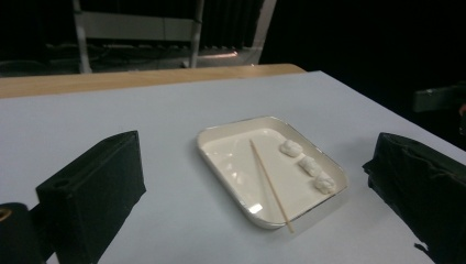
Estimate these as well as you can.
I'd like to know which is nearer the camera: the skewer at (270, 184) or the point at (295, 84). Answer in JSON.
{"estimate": "skewer at (270, 184)"}
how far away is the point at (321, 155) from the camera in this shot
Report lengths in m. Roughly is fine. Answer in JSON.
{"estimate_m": 0.32}
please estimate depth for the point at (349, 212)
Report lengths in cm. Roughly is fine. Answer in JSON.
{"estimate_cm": 27}
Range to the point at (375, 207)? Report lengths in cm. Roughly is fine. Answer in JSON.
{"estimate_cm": 29}
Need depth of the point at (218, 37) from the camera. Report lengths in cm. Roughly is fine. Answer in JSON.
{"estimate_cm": 239}
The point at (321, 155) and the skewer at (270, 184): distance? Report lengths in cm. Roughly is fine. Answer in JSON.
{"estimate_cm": 9}
